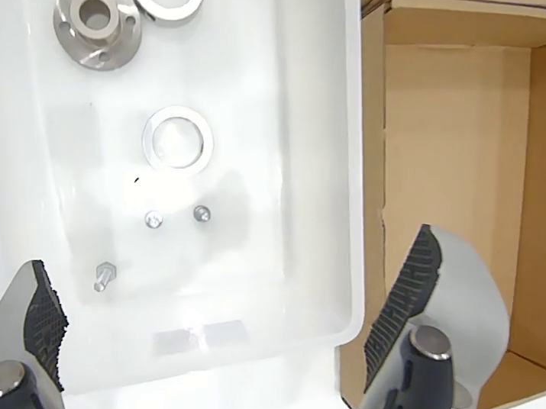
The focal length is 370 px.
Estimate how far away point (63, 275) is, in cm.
27.6
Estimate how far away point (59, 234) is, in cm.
26.9
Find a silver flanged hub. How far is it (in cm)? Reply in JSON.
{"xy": [95, 17], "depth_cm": 22.9}
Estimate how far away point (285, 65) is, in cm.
27.7
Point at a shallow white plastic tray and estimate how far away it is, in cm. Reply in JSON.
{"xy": [44, 170], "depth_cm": 25.9}
